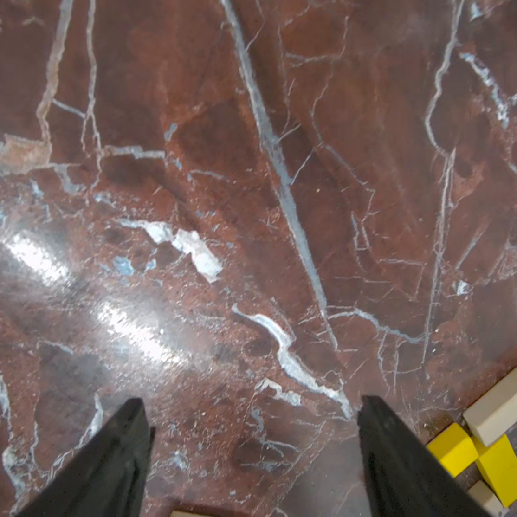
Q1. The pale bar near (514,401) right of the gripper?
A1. yep

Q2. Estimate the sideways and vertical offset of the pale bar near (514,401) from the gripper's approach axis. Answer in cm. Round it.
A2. Move 21 centimeters right and 13 centimeters down.

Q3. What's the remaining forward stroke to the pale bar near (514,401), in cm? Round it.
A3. Around 10 centimeters forward.

